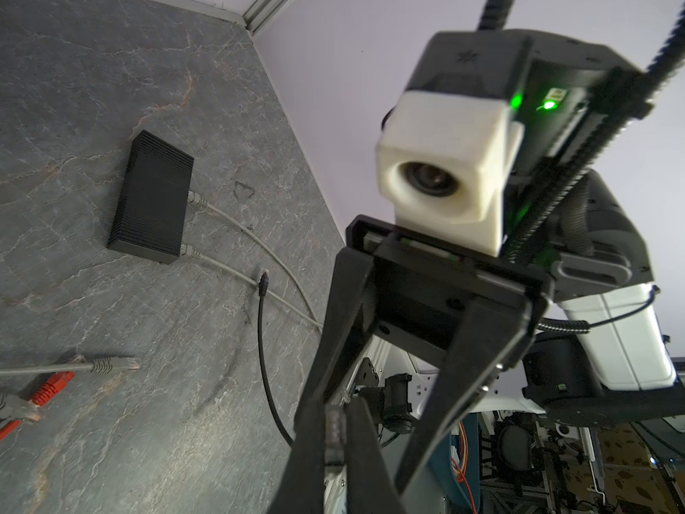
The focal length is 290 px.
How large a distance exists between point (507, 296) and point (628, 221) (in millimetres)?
134

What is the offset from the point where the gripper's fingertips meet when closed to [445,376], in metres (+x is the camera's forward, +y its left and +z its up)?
(0.020, -0.045, 0.007)

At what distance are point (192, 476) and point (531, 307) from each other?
0.38m

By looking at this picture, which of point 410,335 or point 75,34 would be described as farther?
point 75,34

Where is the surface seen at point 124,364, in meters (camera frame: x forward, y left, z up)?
(0.281, 0.219, -0.101)

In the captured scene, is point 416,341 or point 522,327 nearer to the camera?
point 522,327

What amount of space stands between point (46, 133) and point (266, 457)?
44.6cm

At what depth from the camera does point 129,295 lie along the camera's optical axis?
30.9cm

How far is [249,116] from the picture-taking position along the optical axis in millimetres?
546

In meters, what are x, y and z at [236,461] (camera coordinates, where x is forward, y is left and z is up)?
(0.367, 0.136, -0.244)

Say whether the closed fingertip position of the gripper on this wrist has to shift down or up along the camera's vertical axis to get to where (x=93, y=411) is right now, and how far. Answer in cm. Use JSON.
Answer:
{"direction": "down", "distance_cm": 8.7}

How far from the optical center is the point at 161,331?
1.076 feet

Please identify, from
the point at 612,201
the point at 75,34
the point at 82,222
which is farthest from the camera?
the point at 75,34

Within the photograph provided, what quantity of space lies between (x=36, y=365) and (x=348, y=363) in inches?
11.13

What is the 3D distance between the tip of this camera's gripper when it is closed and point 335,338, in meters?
0.04

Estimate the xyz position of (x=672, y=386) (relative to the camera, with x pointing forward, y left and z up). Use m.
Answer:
(0.299, -0.321, -0.119)

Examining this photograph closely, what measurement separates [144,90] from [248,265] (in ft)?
0.88

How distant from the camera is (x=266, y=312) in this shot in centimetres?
46.7

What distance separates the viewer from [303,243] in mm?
592

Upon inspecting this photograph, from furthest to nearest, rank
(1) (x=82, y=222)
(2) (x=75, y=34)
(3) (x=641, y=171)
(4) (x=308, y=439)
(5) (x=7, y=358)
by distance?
(3) (x=641, y=171) > (2) (x=75, y=34) > (1) (x=82, y=222) > (5) (x=7, y=358) > (4) (x=308, y=439)

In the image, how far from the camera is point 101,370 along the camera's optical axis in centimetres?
26.1

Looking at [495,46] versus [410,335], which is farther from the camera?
[410,335]

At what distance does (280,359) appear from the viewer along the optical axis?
467 mm

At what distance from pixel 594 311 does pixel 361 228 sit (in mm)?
223

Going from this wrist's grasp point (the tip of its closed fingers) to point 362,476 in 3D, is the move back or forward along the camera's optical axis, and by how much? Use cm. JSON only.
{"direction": "back", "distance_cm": 3.0}

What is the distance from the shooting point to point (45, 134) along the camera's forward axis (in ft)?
0.91

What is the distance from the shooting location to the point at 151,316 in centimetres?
32.3
